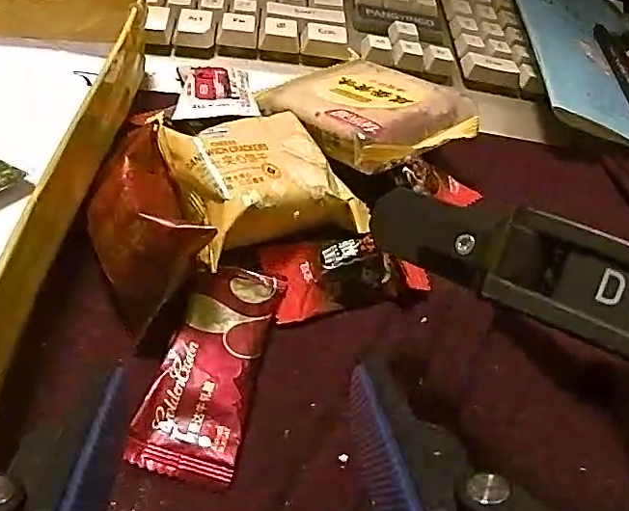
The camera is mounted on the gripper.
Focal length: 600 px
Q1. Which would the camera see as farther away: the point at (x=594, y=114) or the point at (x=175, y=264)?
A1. point at (x=594, y=114)

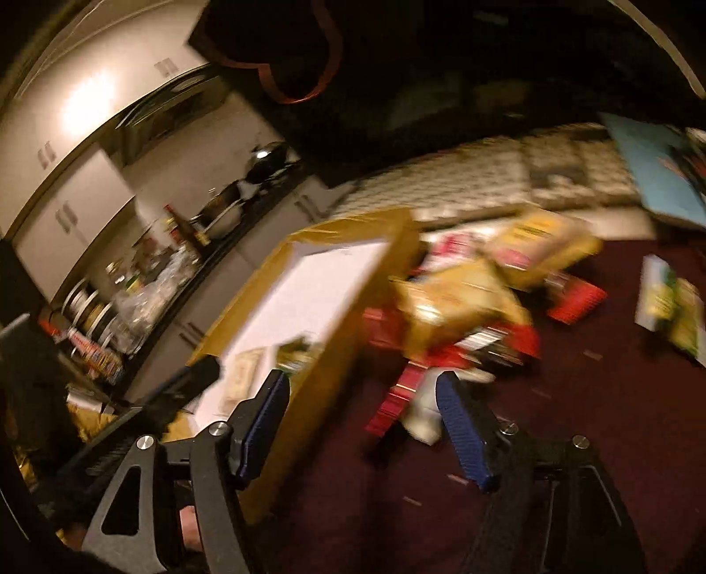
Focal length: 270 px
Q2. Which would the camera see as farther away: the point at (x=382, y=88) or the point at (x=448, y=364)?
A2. point at (x=382, y=88)

